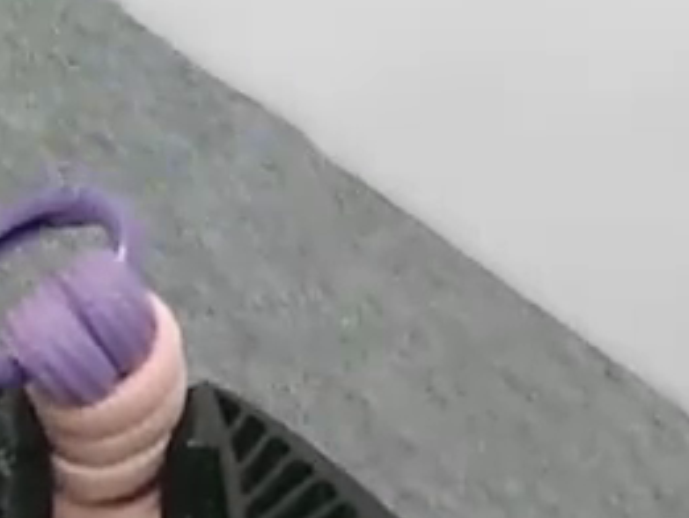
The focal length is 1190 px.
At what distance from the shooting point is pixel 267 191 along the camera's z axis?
1.748ft

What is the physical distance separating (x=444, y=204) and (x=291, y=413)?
19.2 cm

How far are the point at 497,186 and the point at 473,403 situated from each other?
0.383 ft

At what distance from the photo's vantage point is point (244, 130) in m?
0.550

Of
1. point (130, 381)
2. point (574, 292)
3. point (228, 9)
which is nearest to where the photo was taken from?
point (130, 381)

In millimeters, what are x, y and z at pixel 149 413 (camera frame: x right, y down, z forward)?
(-20, 16, 119)

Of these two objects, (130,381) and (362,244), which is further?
(362,244)

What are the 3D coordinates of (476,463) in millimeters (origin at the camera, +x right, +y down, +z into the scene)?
(54, 85, 514)

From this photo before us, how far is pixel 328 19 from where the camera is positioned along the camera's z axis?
54.8 cm

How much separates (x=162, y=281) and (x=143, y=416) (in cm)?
33.2

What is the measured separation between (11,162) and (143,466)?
32.9 cm

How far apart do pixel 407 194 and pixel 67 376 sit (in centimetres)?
49.6

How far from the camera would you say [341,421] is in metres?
0.471

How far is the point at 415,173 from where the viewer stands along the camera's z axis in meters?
0.597

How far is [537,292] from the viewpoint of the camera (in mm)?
637

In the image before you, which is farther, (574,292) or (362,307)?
(574,292)

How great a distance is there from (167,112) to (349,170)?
0.372 ft

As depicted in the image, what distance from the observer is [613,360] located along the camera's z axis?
658 millimetres

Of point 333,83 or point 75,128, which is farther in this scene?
point 333,83

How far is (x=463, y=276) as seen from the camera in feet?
1.984

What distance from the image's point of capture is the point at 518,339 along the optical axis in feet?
1.976

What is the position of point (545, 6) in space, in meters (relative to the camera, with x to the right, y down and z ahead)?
(0.089, -0.112, 0.539)

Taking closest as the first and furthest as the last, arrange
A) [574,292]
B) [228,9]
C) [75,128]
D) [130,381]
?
1. [130,381]
2. [75,128]
3. [228,9]
4. [574,292]
